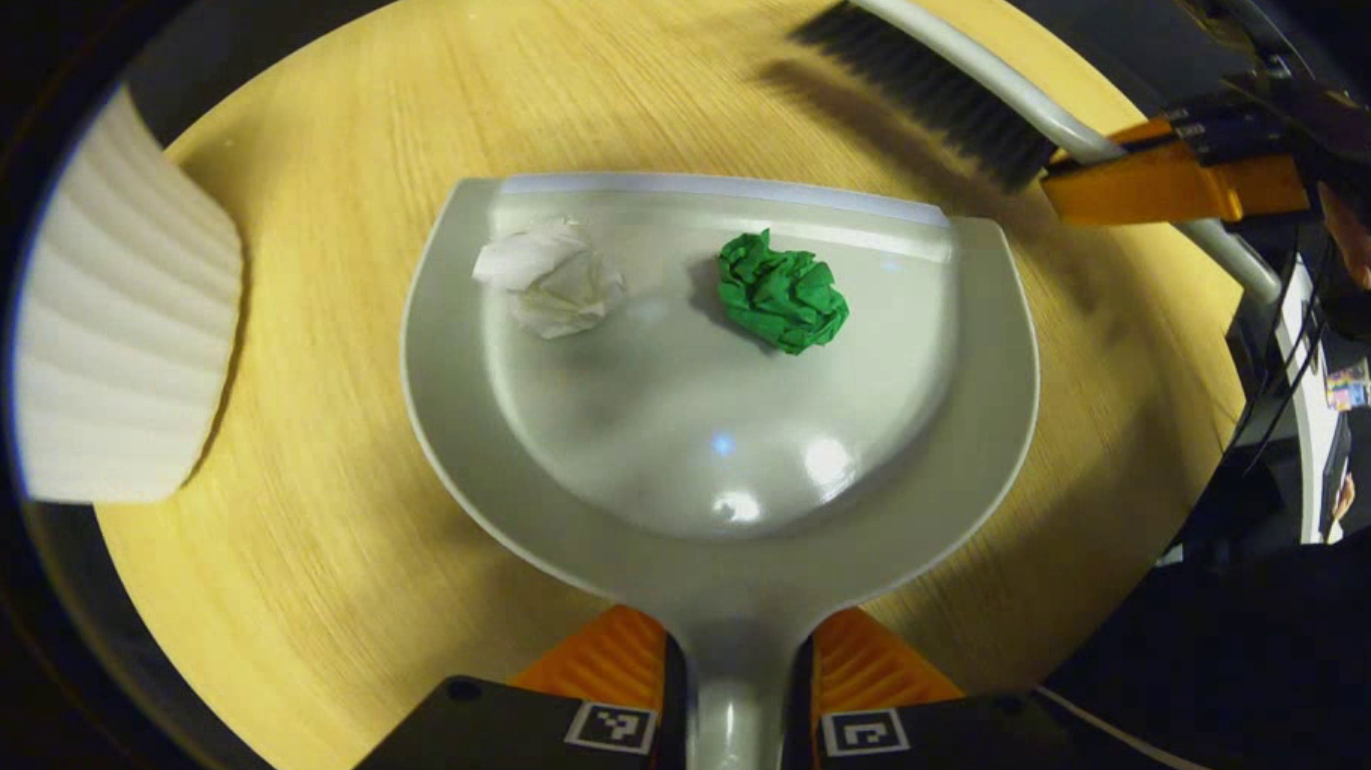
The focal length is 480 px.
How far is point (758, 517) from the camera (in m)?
0.151
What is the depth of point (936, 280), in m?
0.167
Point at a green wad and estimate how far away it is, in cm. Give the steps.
Position in the image: (781, 292)
Opposite edges: (716, 258), (840, 329)
Size in the image = √((840 - 716)² + (329 - 258)²) = 143 px
Real size ≈ 4.8 cm
Distance from the camera = focal length × real size / size in the image = 480 × 4.8 / 143 = 16.1 cm
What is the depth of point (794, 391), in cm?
16.2
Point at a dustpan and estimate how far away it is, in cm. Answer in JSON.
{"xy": [722, 443], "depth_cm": 15.8}
